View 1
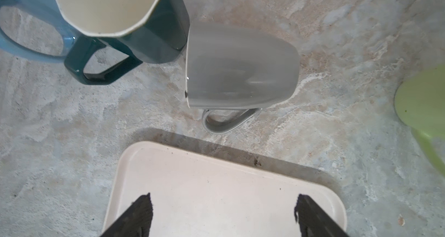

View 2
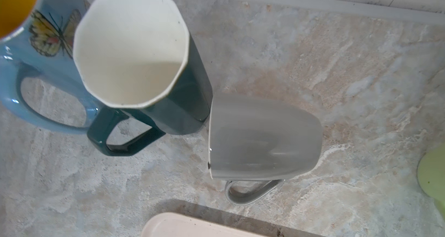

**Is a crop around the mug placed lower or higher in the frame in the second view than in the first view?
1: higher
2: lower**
2

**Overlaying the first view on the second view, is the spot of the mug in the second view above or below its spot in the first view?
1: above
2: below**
2

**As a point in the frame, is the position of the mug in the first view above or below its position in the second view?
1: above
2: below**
1

